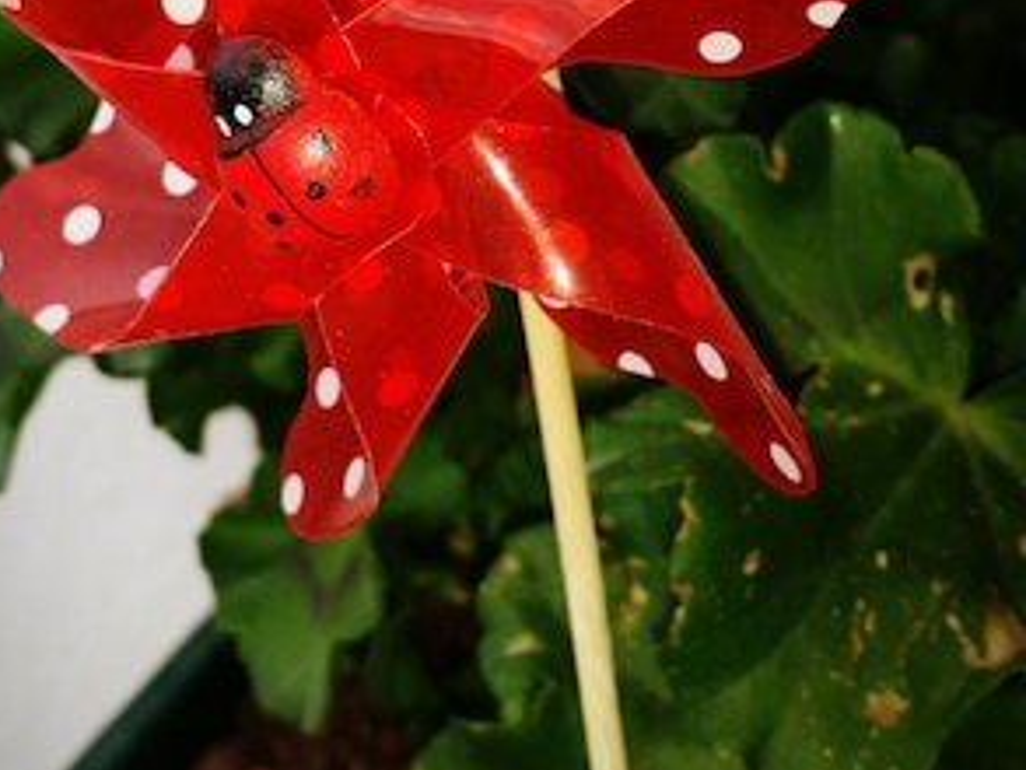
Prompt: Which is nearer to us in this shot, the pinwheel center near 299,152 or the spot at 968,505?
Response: The pinwheel center near 299,152

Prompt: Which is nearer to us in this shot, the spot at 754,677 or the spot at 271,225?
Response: The spot at 271,225

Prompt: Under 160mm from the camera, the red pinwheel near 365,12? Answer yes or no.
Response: No

